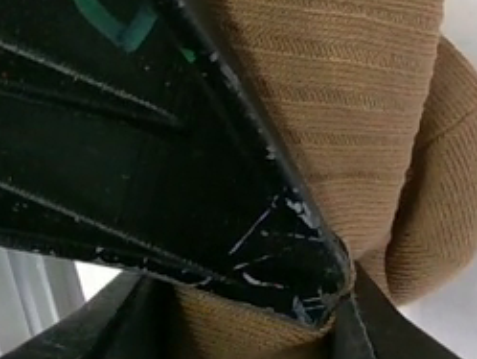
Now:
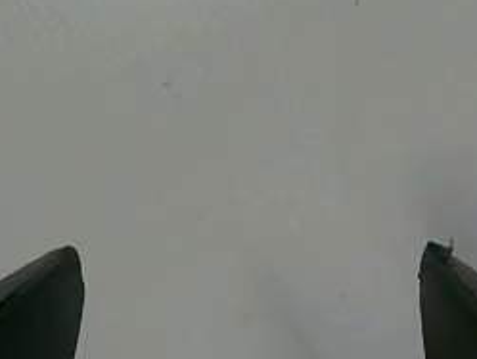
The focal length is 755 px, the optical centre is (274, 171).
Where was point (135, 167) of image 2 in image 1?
hidden
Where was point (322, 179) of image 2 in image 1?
out of view
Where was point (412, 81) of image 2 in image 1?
out of view
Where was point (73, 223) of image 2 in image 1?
out of view
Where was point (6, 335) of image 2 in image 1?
on the gripper
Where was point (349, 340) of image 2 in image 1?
out of view
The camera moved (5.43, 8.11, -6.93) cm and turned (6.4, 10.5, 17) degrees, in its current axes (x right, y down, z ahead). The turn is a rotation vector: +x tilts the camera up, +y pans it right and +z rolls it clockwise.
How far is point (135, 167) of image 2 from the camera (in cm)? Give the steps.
In image 1: hidden, so can't triangulate
Depth by eye ≈ 30.7 cm
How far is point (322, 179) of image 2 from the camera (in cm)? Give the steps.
In image 1: out of view, so can't triangulate
Depth by eye ≈ 29.1 cm
